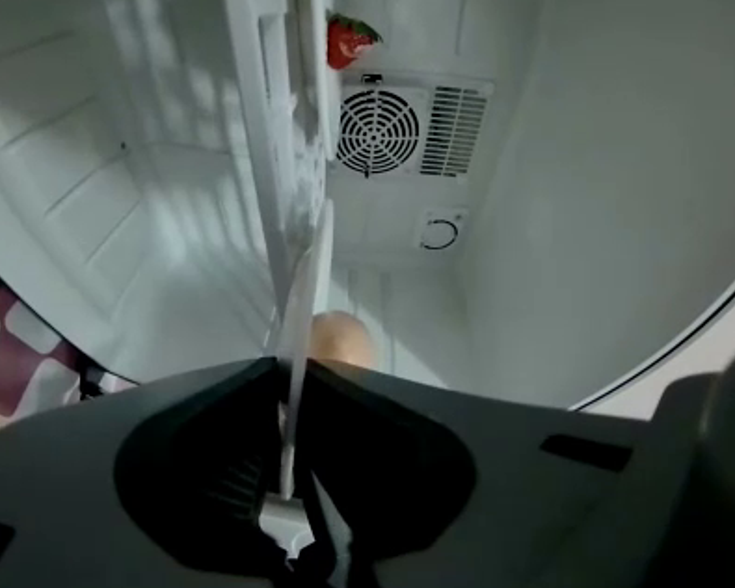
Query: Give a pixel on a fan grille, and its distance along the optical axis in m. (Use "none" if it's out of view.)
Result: x=410, y=127, 0.220 metres
